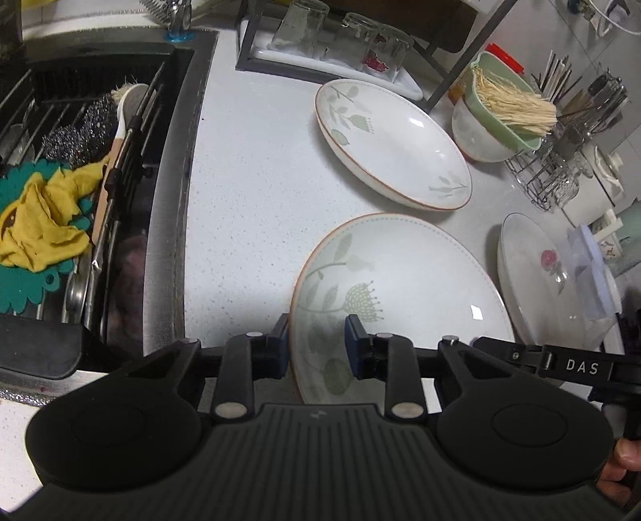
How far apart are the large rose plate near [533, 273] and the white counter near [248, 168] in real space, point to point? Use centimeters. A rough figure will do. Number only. 35
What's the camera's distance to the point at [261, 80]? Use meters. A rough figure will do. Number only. 0.29
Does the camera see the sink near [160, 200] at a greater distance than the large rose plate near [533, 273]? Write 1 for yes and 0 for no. 0
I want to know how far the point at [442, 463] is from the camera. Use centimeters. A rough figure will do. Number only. 4
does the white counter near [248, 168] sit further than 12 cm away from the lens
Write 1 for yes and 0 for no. 1
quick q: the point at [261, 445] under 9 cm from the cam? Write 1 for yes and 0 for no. 1
